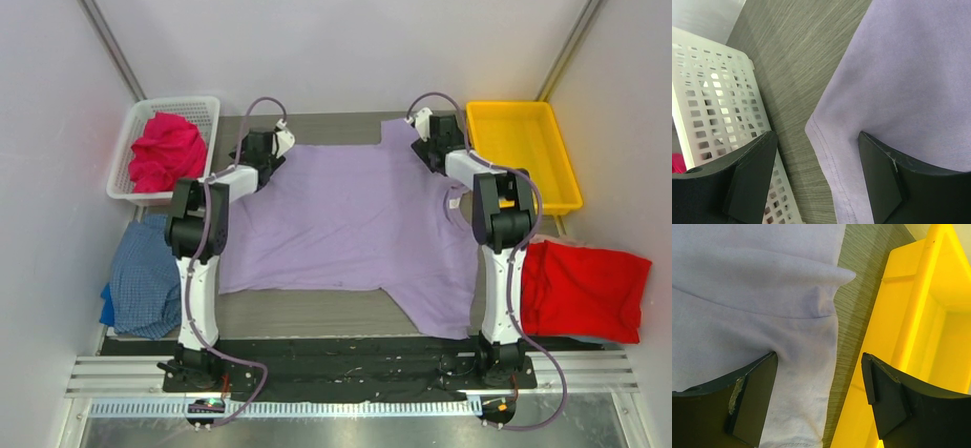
Q: Relative to the gripper, how far over to the left or right is the yellow tray at (905, 317)?
A: I'd say 8.1 cm to the right.
Q: Compute the distance along the gripper's forward axis from the finger tips to the yellow tray at (905, 317).
A: Approx. 4.0 cm.
